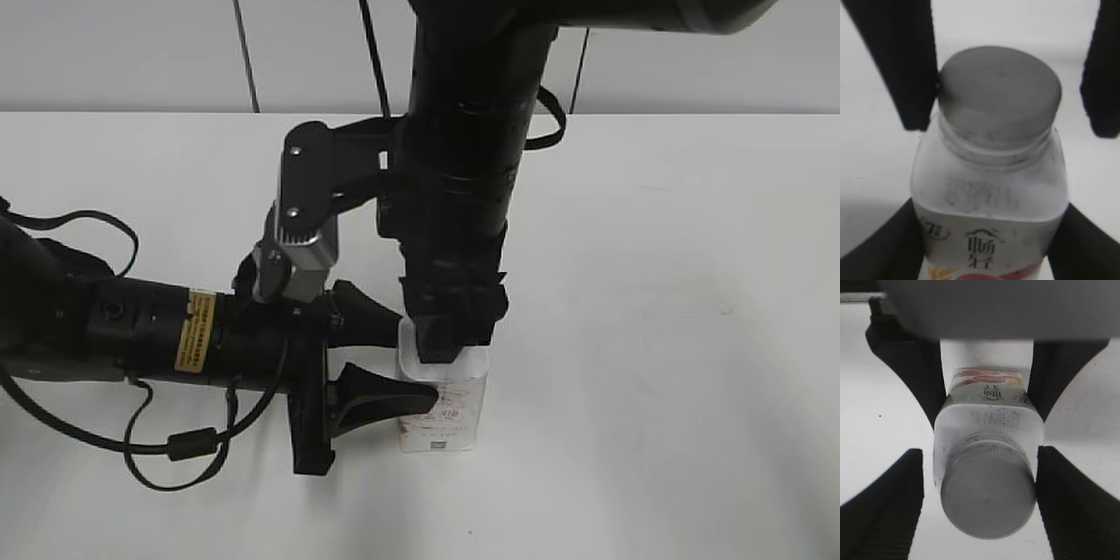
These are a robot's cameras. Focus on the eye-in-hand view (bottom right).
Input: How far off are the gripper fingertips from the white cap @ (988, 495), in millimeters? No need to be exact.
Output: 11 mm.
